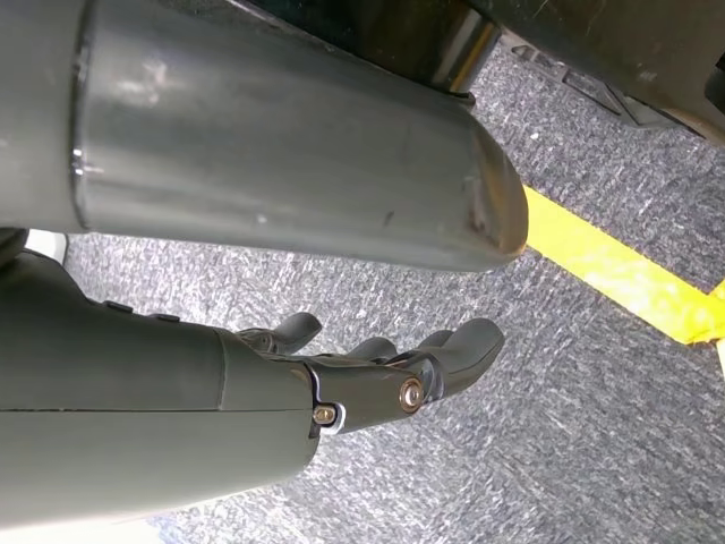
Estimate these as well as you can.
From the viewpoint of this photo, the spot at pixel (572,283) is 0.595 m away.
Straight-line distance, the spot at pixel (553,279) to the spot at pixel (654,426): 0.211 m.
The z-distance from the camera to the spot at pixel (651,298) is 0.550 m.
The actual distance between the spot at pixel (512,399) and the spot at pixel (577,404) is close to 0.083 m.
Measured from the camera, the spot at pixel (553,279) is 0.605 m away.
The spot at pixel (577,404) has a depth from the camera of 0.618 m.
